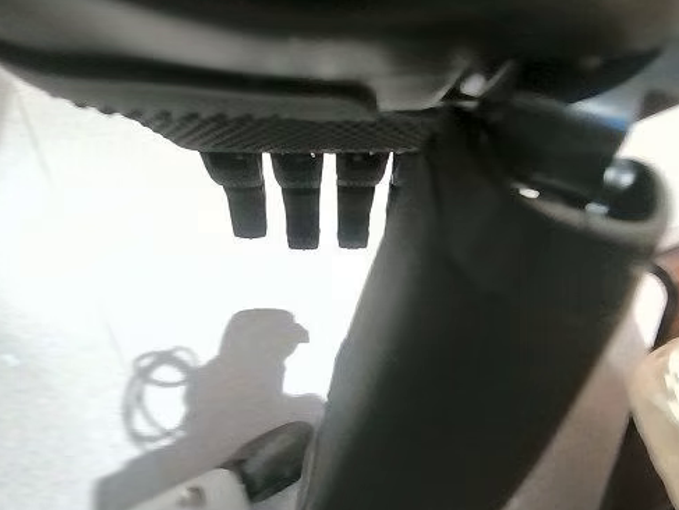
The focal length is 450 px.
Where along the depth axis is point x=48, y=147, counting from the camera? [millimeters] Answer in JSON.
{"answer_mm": 656}

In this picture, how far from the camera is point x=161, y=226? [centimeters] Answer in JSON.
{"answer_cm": 64.2}

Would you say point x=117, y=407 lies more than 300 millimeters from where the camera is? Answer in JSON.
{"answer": true}

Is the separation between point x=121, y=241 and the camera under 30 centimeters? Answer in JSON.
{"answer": false}

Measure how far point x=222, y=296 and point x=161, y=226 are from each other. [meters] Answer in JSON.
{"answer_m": 0.135}

